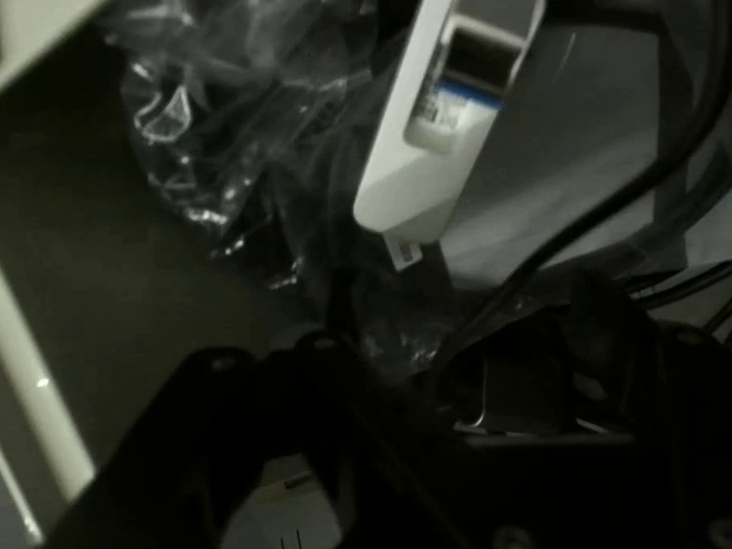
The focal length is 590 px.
[request] I'd like the distance from the camera to the surface at (x=83, y=528).
[reply] About 7.6 cm.
[request] From the camera, how far is the surface at (x=513, y=406)?
[reply] The camera is 22.9 cm from the surface at (x=513, y=406).
[request] Would you say the surface at (x=680, y=310) is behind the surface at (x=595, y=287), depth-wise, from the camera's view?
[reply] Yes
[request] For this image, determine the depth of the surface at (x=427, y=502).
[reply] Looks like 7.4 cm.
[request] What is the depth value of the surface at (x=118, y=504)?
[reply] Approximately 8.0 cm.
[request] Could you estimate how far the surface at (x=88, y=518) is from the camera?
[reply] Depth: 7.8 cm.
